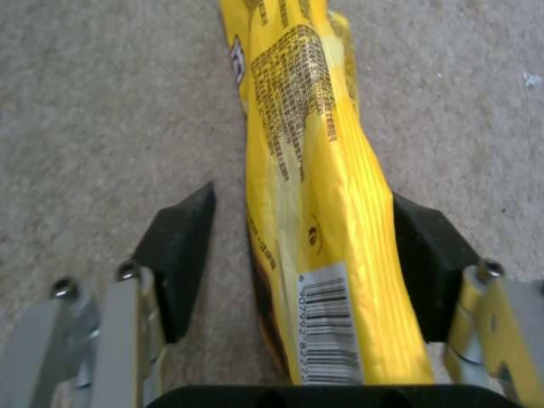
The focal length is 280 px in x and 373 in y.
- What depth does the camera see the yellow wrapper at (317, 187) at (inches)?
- The camera is 3.9 inches from the yellow wrapper at (317, 187).
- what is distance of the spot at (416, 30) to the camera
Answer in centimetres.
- Estimated at 19.3 centimetres.
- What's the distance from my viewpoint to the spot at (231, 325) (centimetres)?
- I'd estimate 13.6 centimetres.
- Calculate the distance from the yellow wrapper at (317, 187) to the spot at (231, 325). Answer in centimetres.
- Just about 7.2 centimetres.
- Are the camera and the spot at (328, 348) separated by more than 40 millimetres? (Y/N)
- Y
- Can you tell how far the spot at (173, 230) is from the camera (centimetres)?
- Close to 9.5 centimetres.
